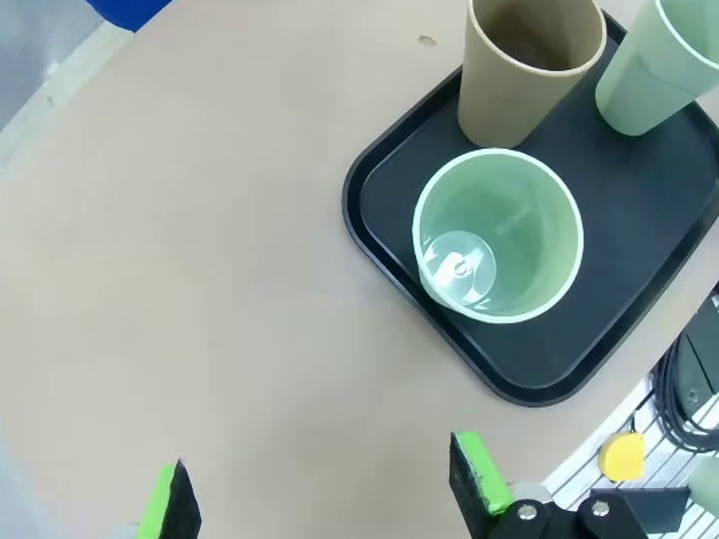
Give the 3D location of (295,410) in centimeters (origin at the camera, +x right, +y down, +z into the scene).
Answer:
(-4.9, 11.0, 36.6)

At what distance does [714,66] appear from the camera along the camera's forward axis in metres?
0.230

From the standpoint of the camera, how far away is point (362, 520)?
1.170 ft

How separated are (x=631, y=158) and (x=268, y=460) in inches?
15.86

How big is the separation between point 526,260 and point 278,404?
215mm

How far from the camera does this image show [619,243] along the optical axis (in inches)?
14.79

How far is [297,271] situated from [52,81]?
1.423 m

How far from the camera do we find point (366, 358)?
0.370 meters

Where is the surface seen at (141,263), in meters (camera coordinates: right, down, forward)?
(-0.182, -0.005, 0.379)

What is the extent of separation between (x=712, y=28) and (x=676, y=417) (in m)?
0.438

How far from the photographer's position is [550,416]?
0.362 meters

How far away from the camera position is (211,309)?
375mm

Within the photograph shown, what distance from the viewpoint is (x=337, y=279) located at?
14.82 inches

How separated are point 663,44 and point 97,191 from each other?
46.0 cm

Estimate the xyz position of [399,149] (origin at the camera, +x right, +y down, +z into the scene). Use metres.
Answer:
(0.033, -0.097, 0.386)

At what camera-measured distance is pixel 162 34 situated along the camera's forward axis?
402 millimetres

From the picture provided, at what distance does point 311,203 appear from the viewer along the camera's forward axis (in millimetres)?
383

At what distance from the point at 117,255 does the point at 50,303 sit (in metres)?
0.084
